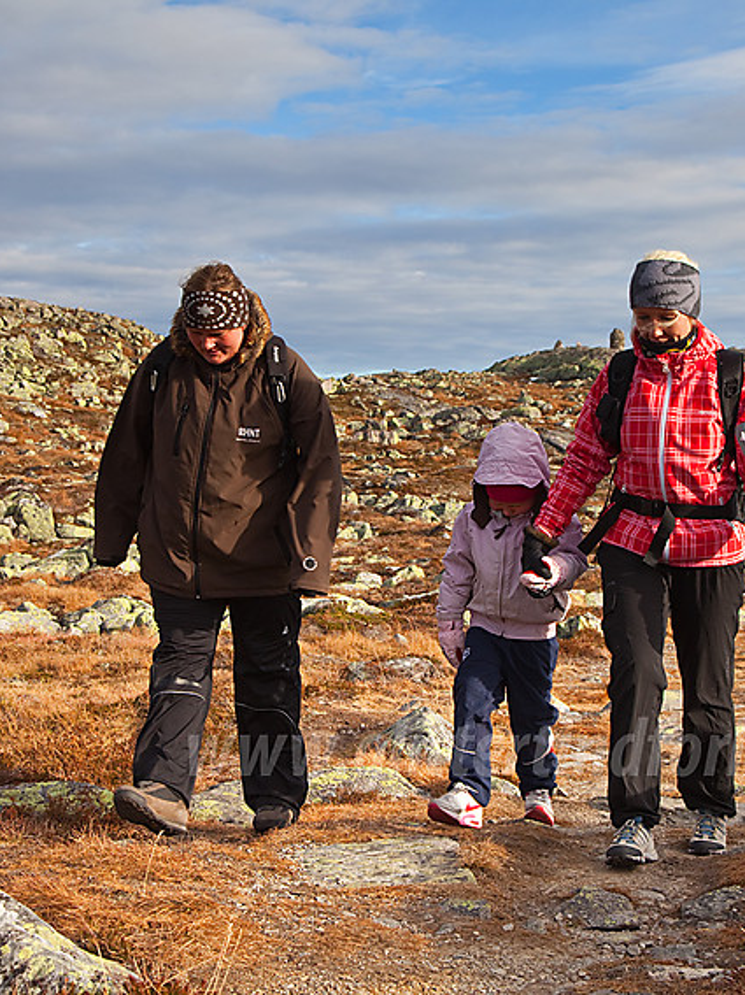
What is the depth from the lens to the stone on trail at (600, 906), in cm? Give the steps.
Edges: (562, 905), (640, 923)
True span across the line of sight ≈ 35.3 cm
Apparent span = √((640 - 562)² + (923 - 905)²) = 80 px
Focal length ≈ 1070 px
Depth = focal length × true span / apparent span = 1070 × 35.3 / 80 = 472.1 cm
